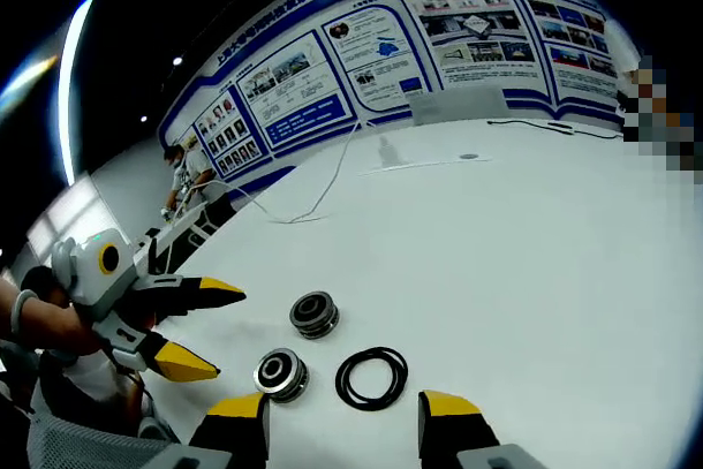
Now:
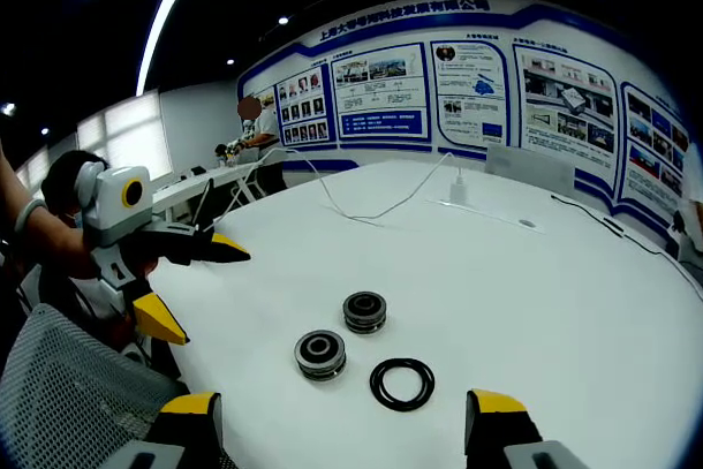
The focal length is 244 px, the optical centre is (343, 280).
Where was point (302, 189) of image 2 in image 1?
[243, 213]
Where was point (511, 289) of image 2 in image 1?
[467, 229]
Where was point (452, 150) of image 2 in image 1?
[380, 118]
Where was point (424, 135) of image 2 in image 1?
[349, 115]
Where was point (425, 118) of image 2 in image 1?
[343, 98]
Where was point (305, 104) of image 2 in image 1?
[228, 130]
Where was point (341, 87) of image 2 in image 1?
[254, 101]
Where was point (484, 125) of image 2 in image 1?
[401, 82]
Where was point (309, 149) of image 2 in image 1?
[247, 171]
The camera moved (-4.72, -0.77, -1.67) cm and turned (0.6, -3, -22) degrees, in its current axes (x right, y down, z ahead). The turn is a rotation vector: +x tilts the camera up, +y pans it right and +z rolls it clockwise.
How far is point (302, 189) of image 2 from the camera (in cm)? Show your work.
Same point in image 1: (243, 213)
Lens distortion: too large to triangulate
Estimated depth ~ 71.8 cm
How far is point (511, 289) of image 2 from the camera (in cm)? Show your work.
Same point in image 1: (467, 229)
Lens distortion: too large to triangulate
Estimated depth ~ 25.2 cm
